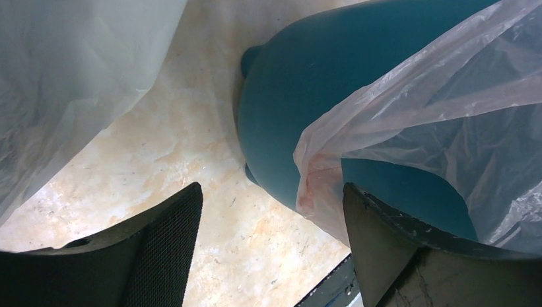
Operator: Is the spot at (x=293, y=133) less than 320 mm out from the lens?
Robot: yep
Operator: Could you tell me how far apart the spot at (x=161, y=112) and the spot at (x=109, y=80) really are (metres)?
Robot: Approximately 0.139 m.
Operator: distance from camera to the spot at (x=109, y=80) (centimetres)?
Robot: It's 10.6 cm away.
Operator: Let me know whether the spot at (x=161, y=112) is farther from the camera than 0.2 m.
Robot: yep
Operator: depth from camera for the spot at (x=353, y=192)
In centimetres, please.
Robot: It's about 13.0 cm away.
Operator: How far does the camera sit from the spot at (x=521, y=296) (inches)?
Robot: Approximately 1.8 in.
